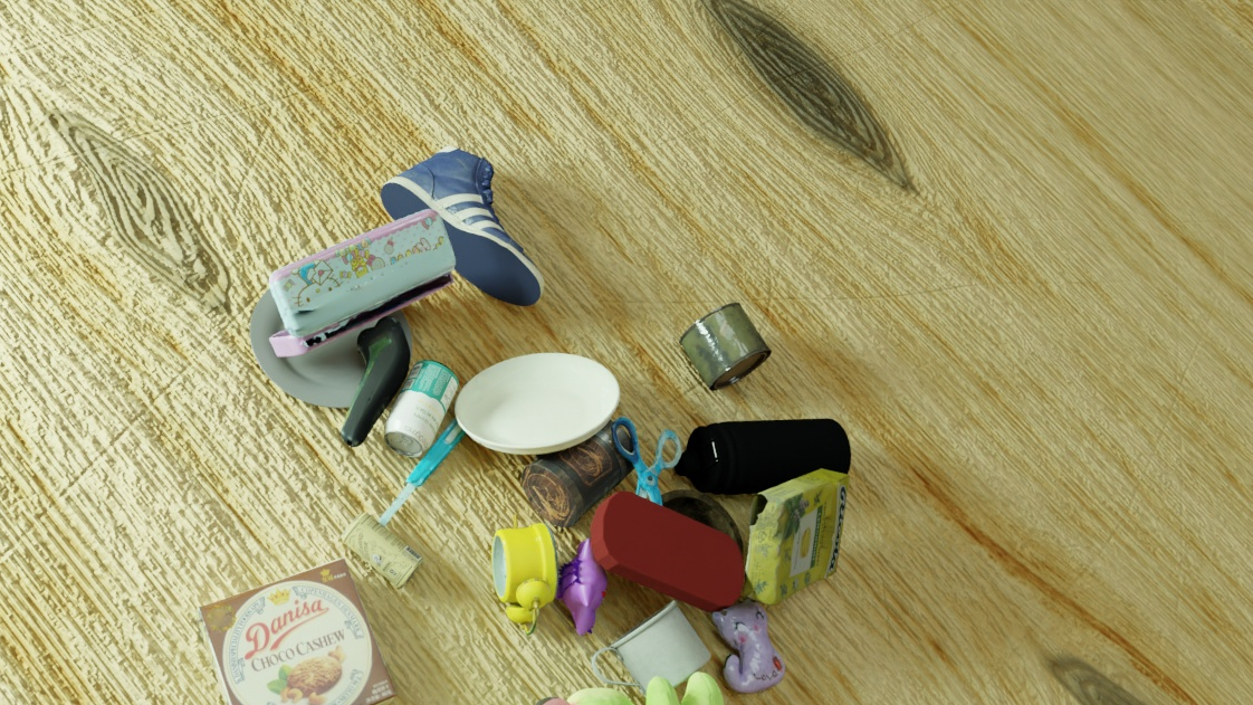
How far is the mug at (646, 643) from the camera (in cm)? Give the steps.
Edges: (600, 681), (689, 622)
Real span across the line of sight: about 11.0 cm
Span in the image = sqrt((689 - 600)^2 + (681 - 622)^2) = 107 px
Focal length: about 1020 px
Distance = focal length * real span / span in the image = 1020 * 11.0 / 107 = 104.9 cm
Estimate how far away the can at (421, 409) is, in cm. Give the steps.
Edges: (441, 363), (399, 454)
Real span across the line of sight: about 10.9 cm
Span in the image = sqrt((441 - 399)^2 + (454 - 363)^2) = 100 px
Distance = focal length * real span / span in the image = 1020 * 10.9 / 100 = 111.2 cm
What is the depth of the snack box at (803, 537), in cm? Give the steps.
Edges: (847, 475), (756, 599)
Real span across the line of sight: about 16.9 cm
Span in the image = sqrt((847 - 756)^2 + (599 - 475)^2) = 154 px
Distance = focal length * real span / span in the image = 1020 * 16.9 / 154 = 111.9 cm
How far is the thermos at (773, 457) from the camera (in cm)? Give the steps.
Edges: (678, 460), (850, 454)
Real span across the line of sight: about 20.3 cm
Span in the image = sqrt((850 - 678)^2 + (460 - 454)^2) = 172 px
Distance = focal length * real span / span in the image = 1020 * 20.3 / 172 = 120.4 cm
